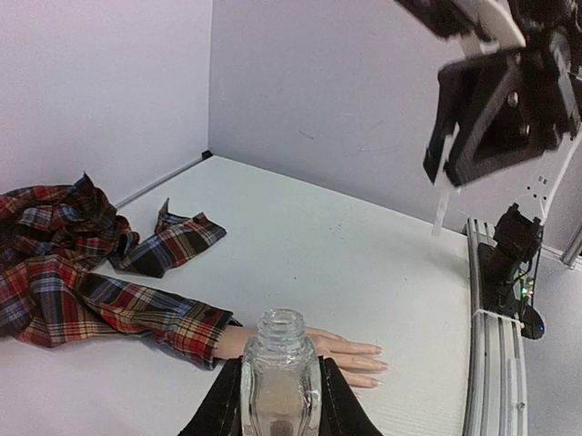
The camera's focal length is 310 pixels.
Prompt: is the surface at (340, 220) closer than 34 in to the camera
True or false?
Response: True.

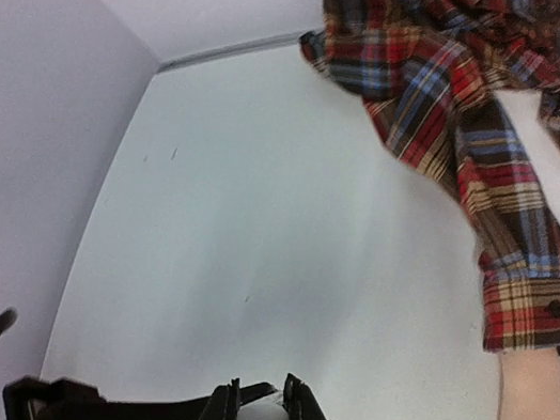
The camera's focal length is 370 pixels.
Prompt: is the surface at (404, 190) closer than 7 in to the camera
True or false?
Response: False.

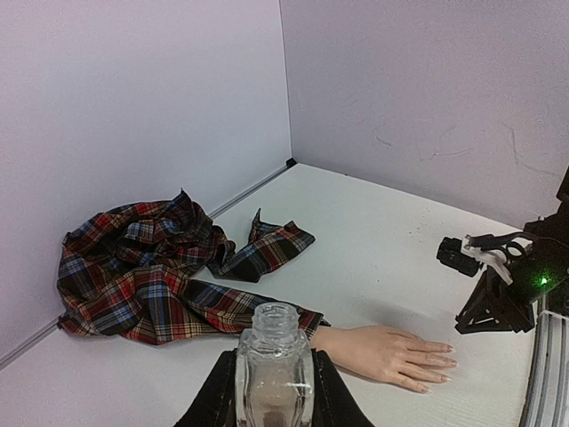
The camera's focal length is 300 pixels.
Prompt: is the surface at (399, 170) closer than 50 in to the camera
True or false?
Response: True.

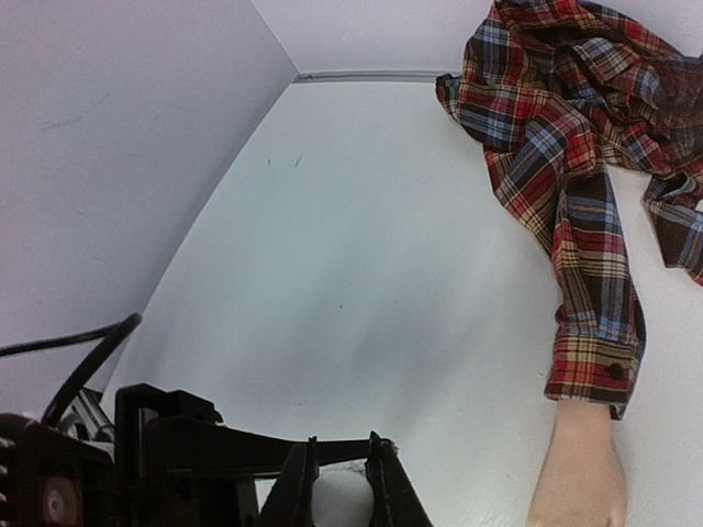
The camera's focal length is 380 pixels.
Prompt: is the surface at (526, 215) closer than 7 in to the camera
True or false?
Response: False.

